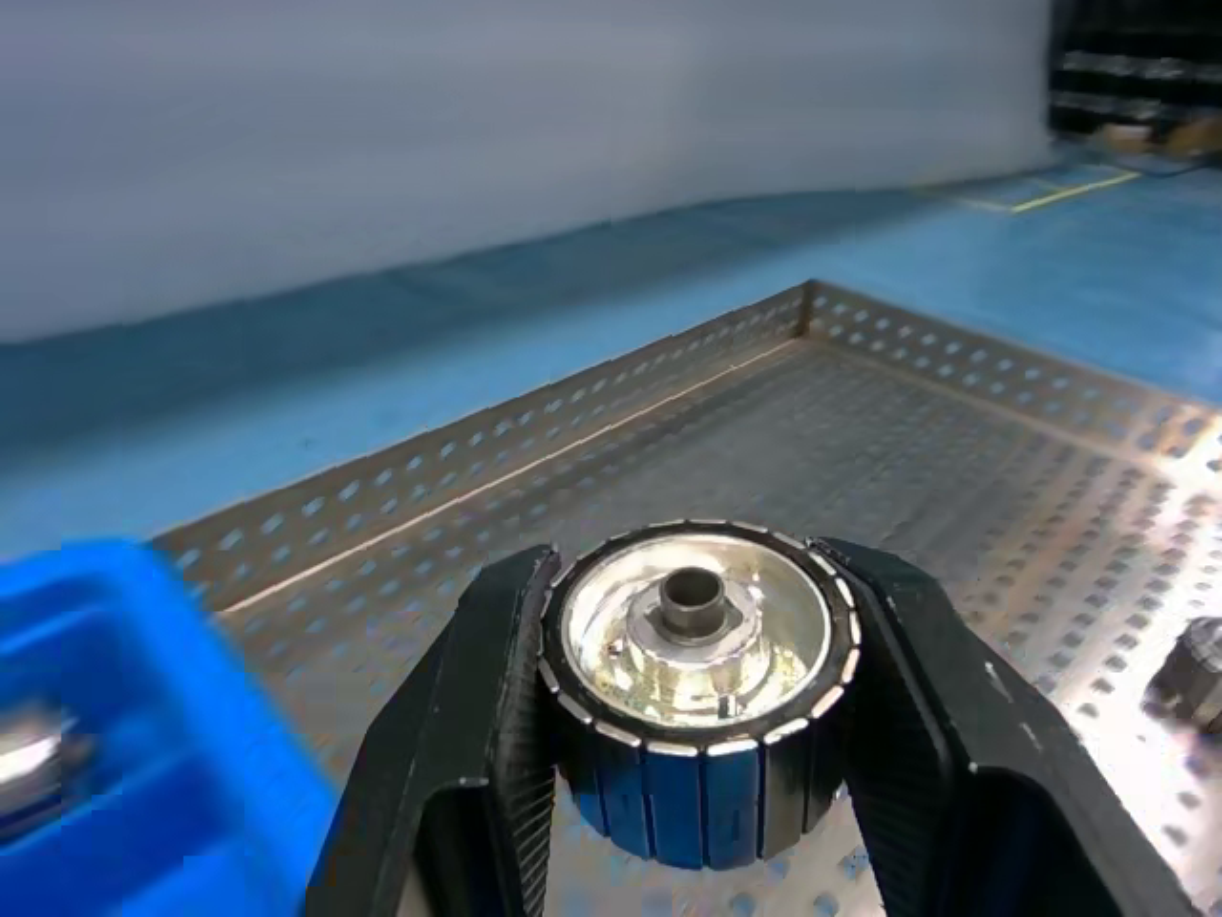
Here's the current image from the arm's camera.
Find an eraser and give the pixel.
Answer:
I can't tell, because I don't see any eraser.
